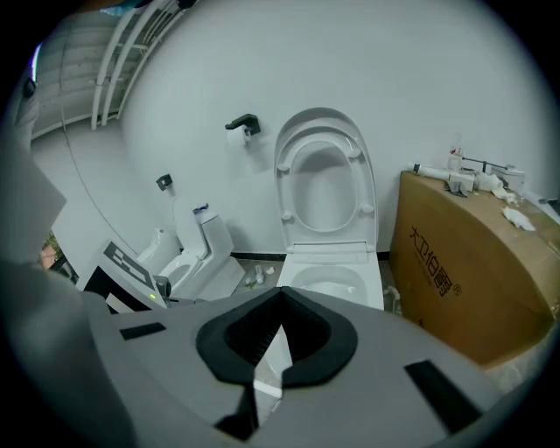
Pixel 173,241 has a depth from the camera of 140.8 centimetres.
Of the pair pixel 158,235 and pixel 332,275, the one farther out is pixel 158,235.
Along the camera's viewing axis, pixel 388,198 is 63.6 centimetres out.
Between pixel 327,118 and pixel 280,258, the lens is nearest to pixel 327,118.
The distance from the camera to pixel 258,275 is 105.6 centimetres.
